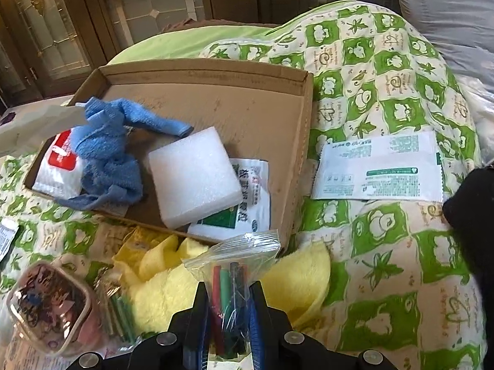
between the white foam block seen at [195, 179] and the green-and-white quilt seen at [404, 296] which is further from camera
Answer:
the white foam block
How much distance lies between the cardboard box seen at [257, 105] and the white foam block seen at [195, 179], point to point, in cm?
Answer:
13.4 cm
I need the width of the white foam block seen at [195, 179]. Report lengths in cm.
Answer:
6.9 cm
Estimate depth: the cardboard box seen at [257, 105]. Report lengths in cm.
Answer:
28.2 cm
